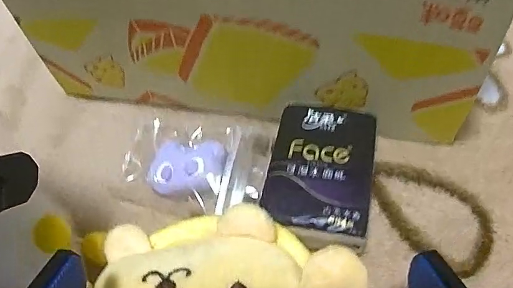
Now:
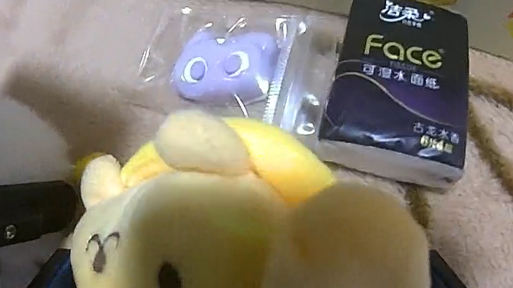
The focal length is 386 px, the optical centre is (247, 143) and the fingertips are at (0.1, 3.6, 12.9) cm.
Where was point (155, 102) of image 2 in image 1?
[136, 196]
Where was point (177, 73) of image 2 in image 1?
[151, 174]
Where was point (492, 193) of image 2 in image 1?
[401, 253]
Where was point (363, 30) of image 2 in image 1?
[288, 136]
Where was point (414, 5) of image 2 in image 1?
[331, 111]
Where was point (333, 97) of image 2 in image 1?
[264, 192]
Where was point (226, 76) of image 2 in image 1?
[188, 176]
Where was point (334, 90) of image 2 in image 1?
[265, 186]
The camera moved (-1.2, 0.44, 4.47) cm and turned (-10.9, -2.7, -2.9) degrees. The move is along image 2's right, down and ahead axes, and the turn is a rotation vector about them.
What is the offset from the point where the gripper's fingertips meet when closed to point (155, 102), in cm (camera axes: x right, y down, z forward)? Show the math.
In image 1: (136, 196)
Lens distortion: too large to triangulate
Depth by eye ≈ 14.6 cm
Right of the camera = (x − centre x) × depth ÷ focal length = (155 − 247) × 14.6 ÷ 386 = -3.5 cm
Down from the camera = (y − centre y) × depth ÷ focal length = (102 − 143) × 14.6 ÷ 386 = -1.6 cm
Offset = (right, down, depth) − fingertips = (-3.5, -1.6, 14.6) − (0.1, 3.6, 12.9) = (-3.6, -5.2, 1.7) cm
Between the fingers? no
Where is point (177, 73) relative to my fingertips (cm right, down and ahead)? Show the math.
In image 1: (151, 174)
Lens distortion: too large to triangulate
Depth by eye ≈ 14.0 cm
Right of the camera = (x − centre x) × depth ÷ focal length = (177 − 247) × 14.0 ÷ 386 = -2.5 cm
Down from the camera = (y − centre y) × depth ÷ focal length = (73 − 143) × 14.0 ÷ 386 = -2.5 cm
Offset = (right, down, depth) − fingertips = (-2.5, -2.5, 14.0) − (0.1, 3.6, 12.9) = (-2.6, -6.1, 1.1) cm
Between the fingers? no
